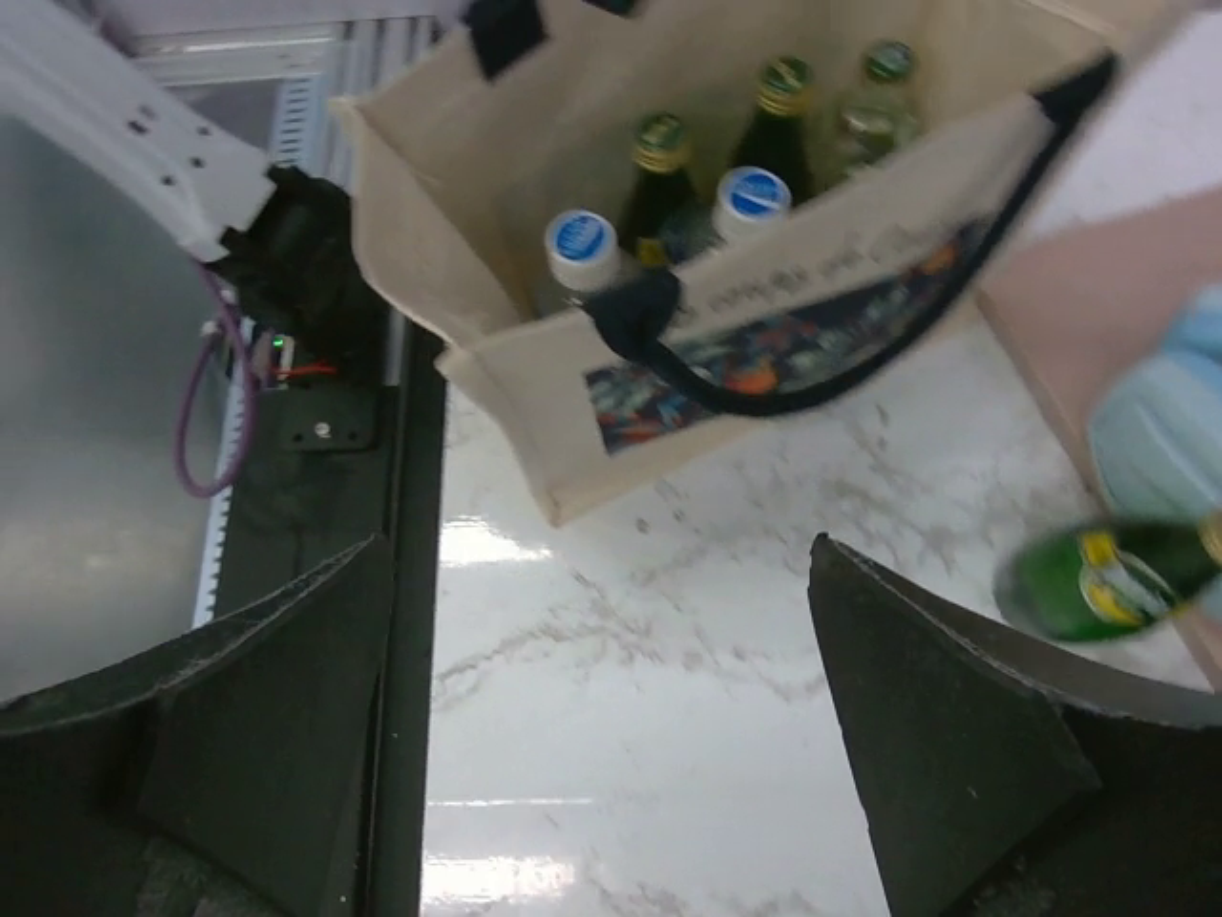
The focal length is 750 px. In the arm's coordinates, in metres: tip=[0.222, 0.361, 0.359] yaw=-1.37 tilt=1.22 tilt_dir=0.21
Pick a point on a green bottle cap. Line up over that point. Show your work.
Green bottle cap: pixel (663, 144)
Where the gripper would land: (627, 684)
Gap right in the image ~ 0.027 m
Gap up in the image ~ 0.247 m
Image right, in the arm's axes = (cos(yaw), sin(yaw)) = (cos(-1.37), sin(-1.37)) = (0.199, -0.980)
Image up, in the arm's axes = (-sin(yaw), cos(yaw)) = (0.980, 0.199)
Move = gap right * image right + gap up * image up = 0.027 * (0.199, -0.980) + 0.247 * (0.980, 0.199) = (0.247, 0.023) m
Target = tip + move = (0.222, 0.361) + (0.247, 0.023) = (0.469, 0.384) m
Length of the move = sqrt(0.247**2 + 0.023**2) = 0.248 m
Lined up already (within 0.02 m)? 0.248 >= 0.02, so no
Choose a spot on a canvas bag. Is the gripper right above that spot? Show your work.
Canvas bag: pixel (506, 132)
Where the gripper would land: (627, 684)
Gap right in the image ~ -0.051 m
Gap up in the image ~ 0.248 m
Image right, in the arm's axes = (cos(yaw), sin(yaw)) = (cos(-1.37), sin(-1.37)) = (0.199, -0.980)
Image up, in the arm's axes = (-sin(yaw), cos(yaw)) = (0.980, 0.199)
Move = gap right * image right + gap up * image up = -0.051 * (0.199, -0.980) + 0.248 * (0.980, 0.199) = (0.233, 0.099) m
Target = tip + move = (0.222, 0.361) + (0.233, 0.099) = (0.455, 0.460) m
Length of the move = sqrt(0.233**2 + 0.099**2) = 0.253 m
Lined up (within 0.02 m)? 0.253 >= 0.02, so no
